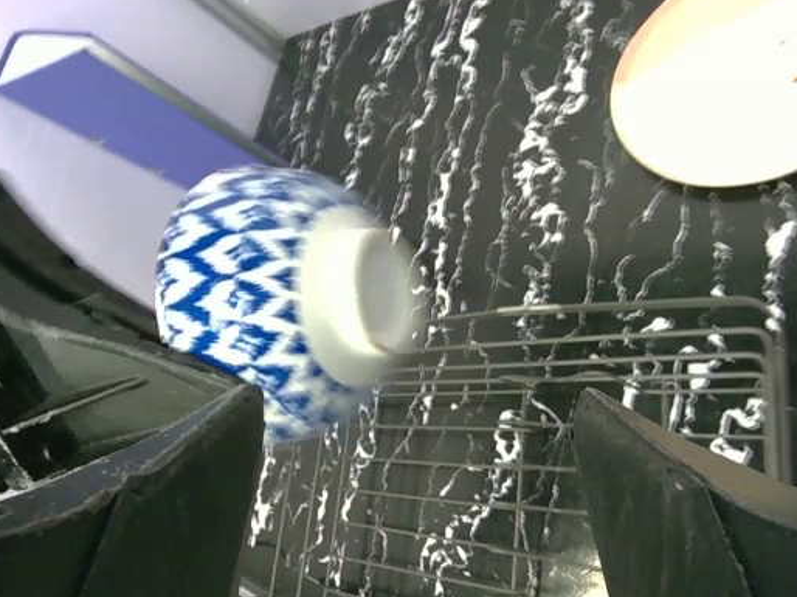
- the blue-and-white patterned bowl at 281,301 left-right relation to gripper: Left
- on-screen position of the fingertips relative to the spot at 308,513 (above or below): Above
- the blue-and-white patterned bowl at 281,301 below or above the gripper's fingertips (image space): Above
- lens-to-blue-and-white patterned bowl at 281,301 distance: 8 inches
